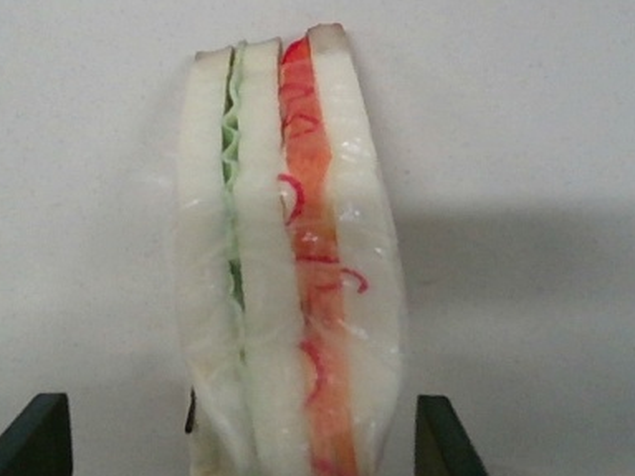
In the depth comparison of the surface at (x=169, y=58) and the sandwich at (x=283, y=295), the closer one is the sandwich at (x=283, y=295).
The range from the camera to the surface at (x=257, y=230) is 0.151 m.
Seen from the camera, the surface at (x=43, y=285) lies at a depth of 0.210 m.
The depth of the surface at (x=311, y=415) is 0.143 m.
The estimated depth of the surface at (x=78, y=189) from the camera is 0.203 m.
The straight-line distance between the surface at (x=429, y=285) and the sandwich at (x=283, y=295) is 0.076 m.
The distance of the surface at (x=78, y=189) from the surface at (x=182, y=45) is about 0.057 m.
The depth at the surface at (x=429, y=285) is 0.211 m.
